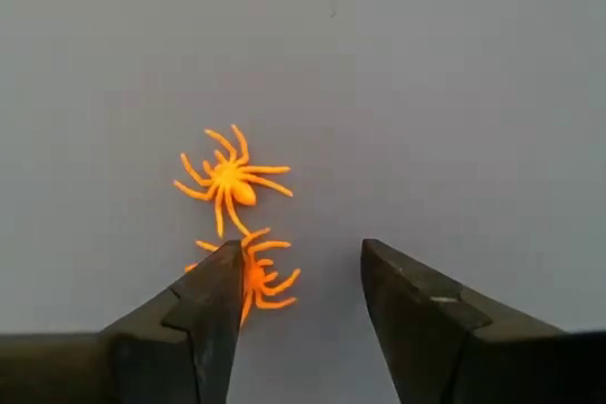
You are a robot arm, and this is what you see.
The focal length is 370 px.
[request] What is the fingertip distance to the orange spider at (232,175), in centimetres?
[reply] It's 3.5 centimeters.
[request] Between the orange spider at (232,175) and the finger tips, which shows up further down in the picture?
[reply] In the picture, the finger tips appear further down.
